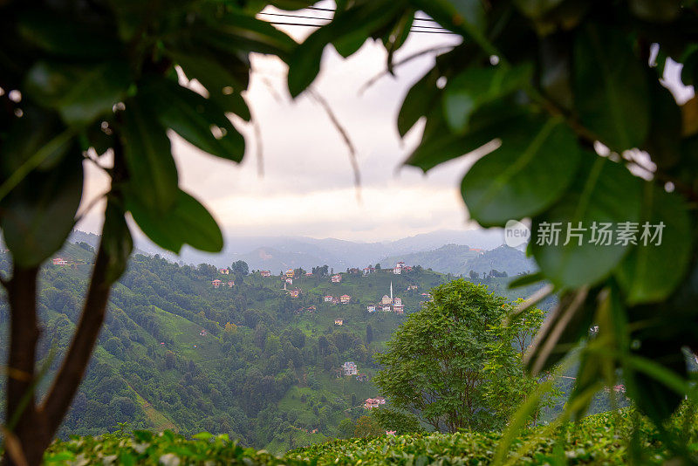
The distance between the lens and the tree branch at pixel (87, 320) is two hundred twenty-one centimetres.
